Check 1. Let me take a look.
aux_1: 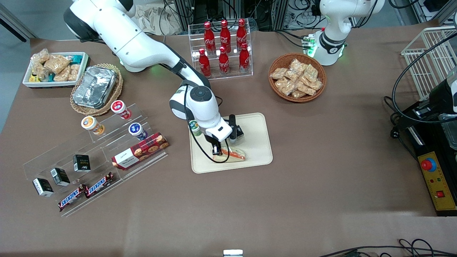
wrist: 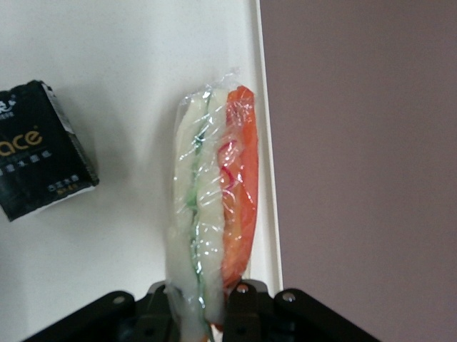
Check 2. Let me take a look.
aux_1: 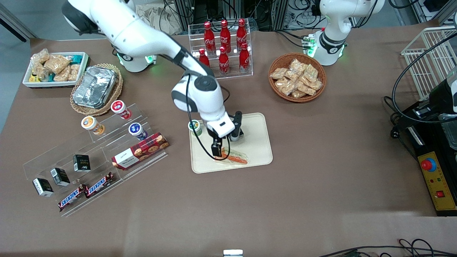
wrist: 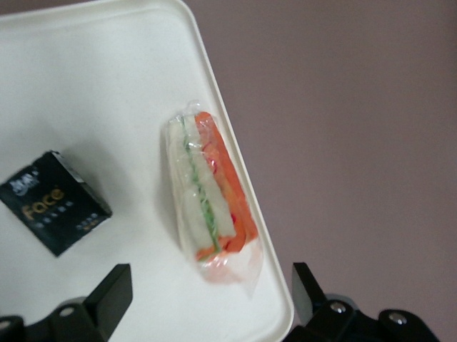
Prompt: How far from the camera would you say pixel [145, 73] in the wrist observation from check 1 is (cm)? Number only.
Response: 20.9

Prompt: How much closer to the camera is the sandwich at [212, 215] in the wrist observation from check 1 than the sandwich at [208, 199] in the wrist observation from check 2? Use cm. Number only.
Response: 12.1

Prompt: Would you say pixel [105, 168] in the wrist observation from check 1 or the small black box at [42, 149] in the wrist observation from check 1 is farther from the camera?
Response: pixel [105, 168] in the wrist observation from check 1

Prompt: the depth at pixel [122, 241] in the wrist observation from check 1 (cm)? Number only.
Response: 20.8

